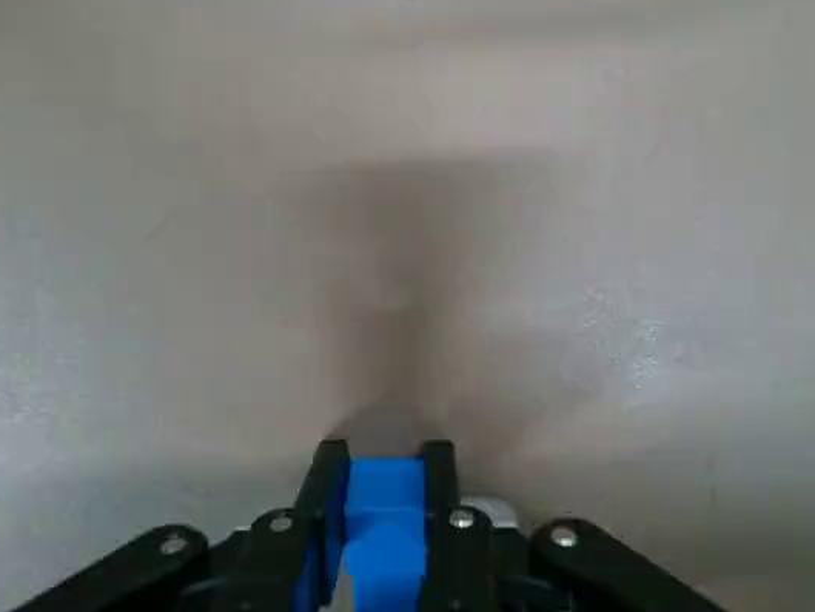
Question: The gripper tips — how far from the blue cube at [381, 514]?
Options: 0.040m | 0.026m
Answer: 0.026m

